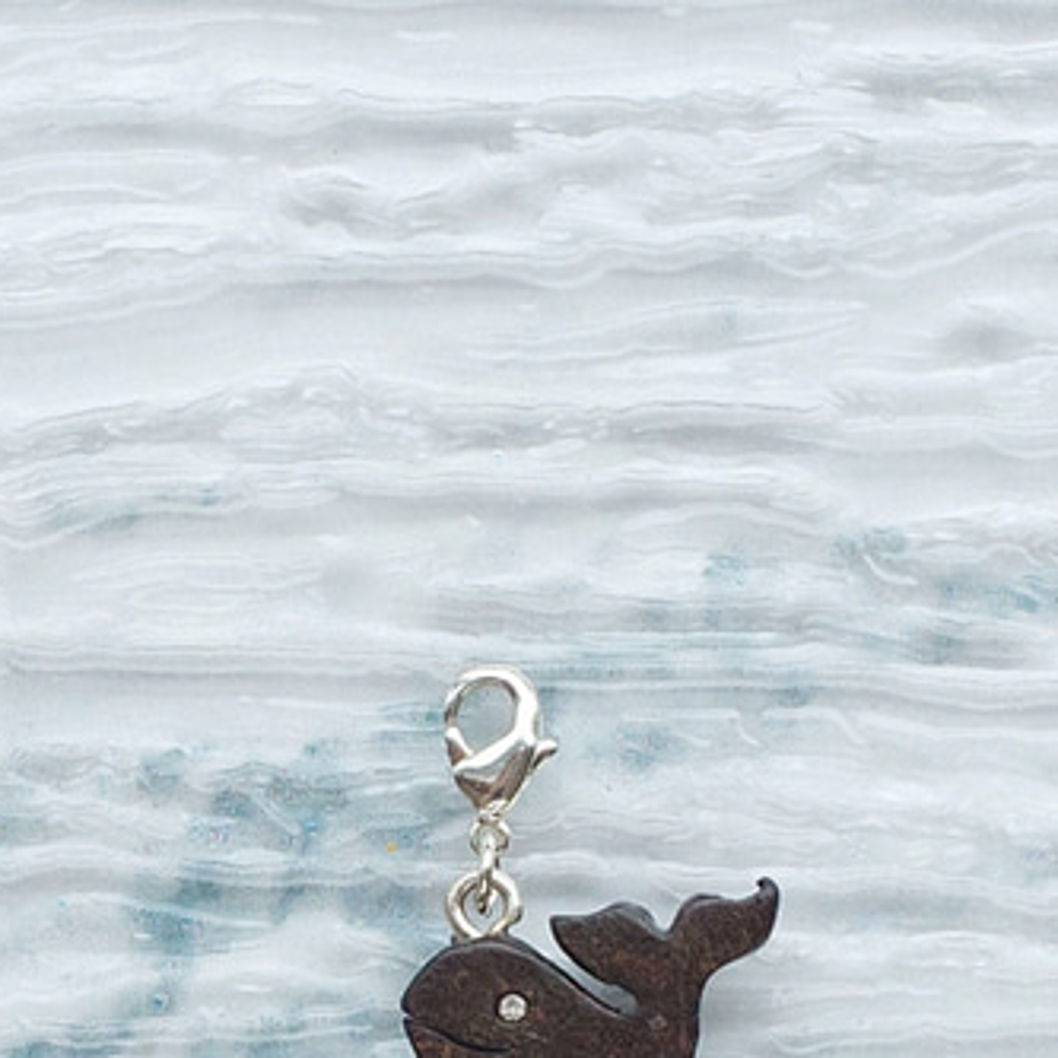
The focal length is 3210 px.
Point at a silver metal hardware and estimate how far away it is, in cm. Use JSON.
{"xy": [494, 799], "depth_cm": 25.9}
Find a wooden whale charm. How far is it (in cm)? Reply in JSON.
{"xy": [570, 1040], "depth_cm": 25.5}
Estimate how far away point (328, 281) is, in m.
0.267
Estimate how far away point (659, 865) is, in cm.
26.5
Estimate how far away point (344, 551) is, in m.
0.267
